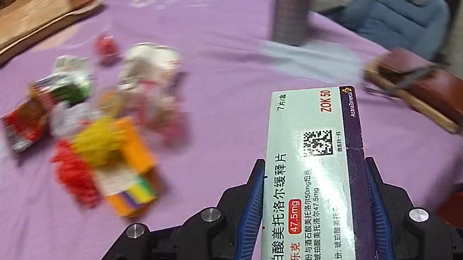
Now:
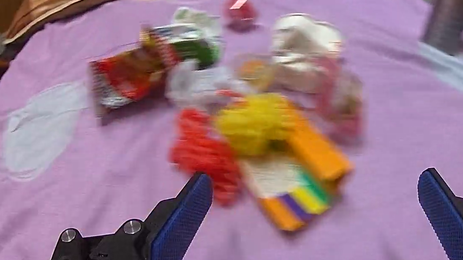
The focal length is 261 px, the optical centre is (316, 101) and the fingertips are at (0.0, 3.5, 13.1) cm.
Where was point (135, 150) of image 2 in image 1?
[39, 179]
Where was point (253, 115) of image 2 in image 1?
[92, 135]
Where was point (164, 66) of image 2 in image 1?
[46, 111]
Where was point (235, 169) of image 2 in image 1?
[90, 178]
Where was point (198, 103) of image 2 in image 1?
[69, 134]
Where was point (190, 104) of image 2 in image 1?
[65, 136]
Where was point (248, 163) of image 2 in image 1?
[100, 172]
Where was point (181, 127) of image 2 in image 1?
[57, 154]
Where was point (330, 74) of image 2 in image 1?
[145, 94]
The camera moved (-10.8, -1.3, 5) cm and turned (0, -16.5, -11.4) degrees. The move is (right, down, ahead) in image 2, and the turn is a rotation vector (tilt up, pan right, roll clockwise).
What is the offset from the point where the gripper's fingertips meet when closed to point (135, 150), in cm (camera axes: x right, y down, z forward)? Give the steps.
Same point in image 1: (39, 179)
Lens distortion: large, but it has little effect on this depth
Corrected for the turn = (39, 179) rotated by (0, 16.5, 11.4) degrees = (157, 125)
Disparity in y = 125 - 150 = -25 px
Pixels from centre = 125 - 101 = 24 px
Depth = (focal length × move down - pixels from centre × move ahead) / disparity = (261 × (-1.3) - 24 × 5) / (-25) = (-339.3 - 120) / (-25) = -459.3 / (-25) = 18.4 cm
Right of the camera ≈ -15.7 cm
Down from the camera ≈ 4.3 cm
Offset = (right, down, depth) - fingertips = (-15.7, 4.3, 18.4) - (0.0, 3.5, 13.1) = (-15.7, 0.8, 5.3) cm
Would closing now pinch that exact spot? no
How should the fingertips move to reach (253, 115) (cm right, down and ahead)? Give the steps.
Same point in image 1: (92, 135)
Lens distortion: too large to triangulate
Estimated depth ≈ 17.6 cm
Right of the camera = (x - centre x) × depth / focal length = (253 - 316) × 17.6 / 261 = -4.2 cm
Down from the camera = (y - centre y) × depth / focal length = (115 - 101) × 17.6 / 261 = 0.9 cm
Offset = (right, down, depth) - fingertips = (-4.2, 0.9, 17.6) - (0.0, 3.5, 13.1) = (-4.2, -2.6, 4.5) cm
Would closing now pinch that exact spot? no
